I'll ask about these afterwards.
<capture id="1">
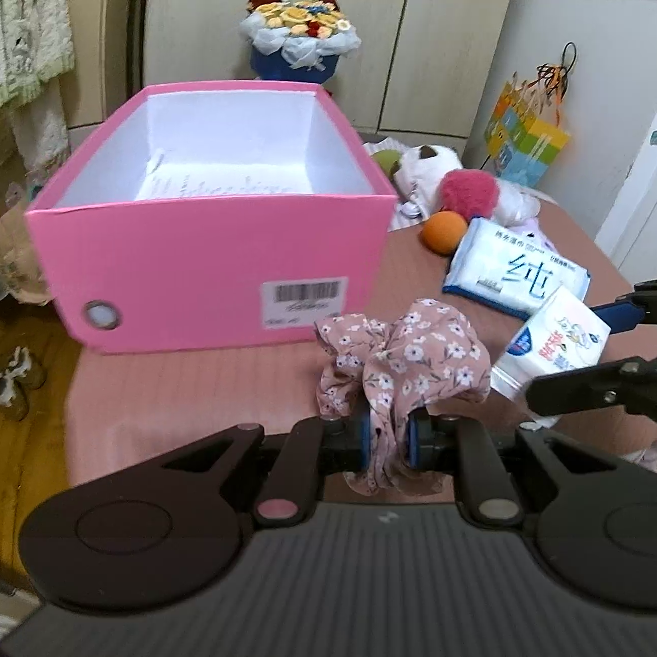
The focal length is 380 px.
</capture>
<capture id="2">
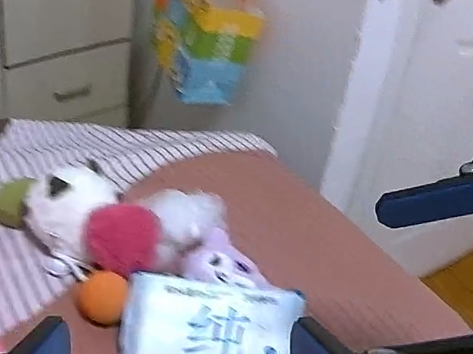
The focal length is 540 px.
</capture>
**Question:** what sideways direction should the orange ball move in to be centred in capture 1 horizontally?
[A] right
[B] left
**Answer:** B

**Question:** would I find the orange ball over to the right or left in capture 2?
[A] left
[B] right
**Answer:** A

